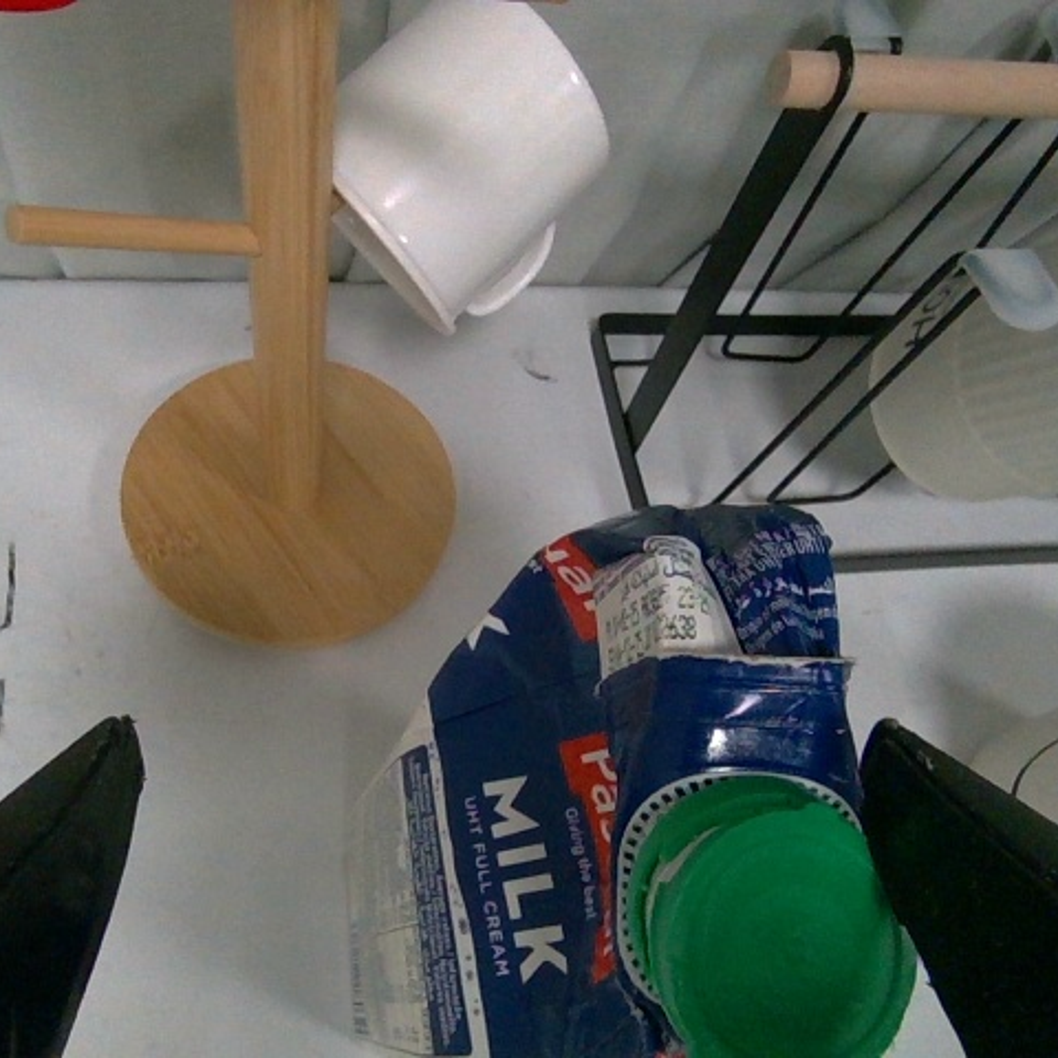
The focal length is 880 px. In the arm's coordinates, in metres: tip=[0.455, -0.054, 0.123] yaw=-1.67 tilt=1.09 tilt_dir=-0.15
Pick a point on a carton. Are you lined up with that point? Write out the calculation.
Carton: pixel (514, 884)
Where the gripper would land if it went straight down: (360, 940)
Offset right in the picture: about 0.024 m
Offset up in the picture: about 0.000 m
Picture right, in the arm's axes = (cos(yaw), sin(yaw)) = (cos(-1.67), sin(-1.67)) = (-0.099, -0.995)
Picture up, in the arm's axes = (-sin(yaw), cos(yaw)) = (0.995, -0.099)
Move = offset right * picture right + offset up * picture up = 0.024 * (-0.099, -0.995) + 0.000 * (0.995, -0.099) = (-0.002, -0.024) m
New position = tip + move = (0.455, -0.054) + (-0.002, -0.024) = (0.453, -0.078) m
Length of the move = sqrt((-0.002)^2 + (-0.024)^2) = 0.024 m
Lined up (within 0.02 m)? 0.024 >= 0.02, so no
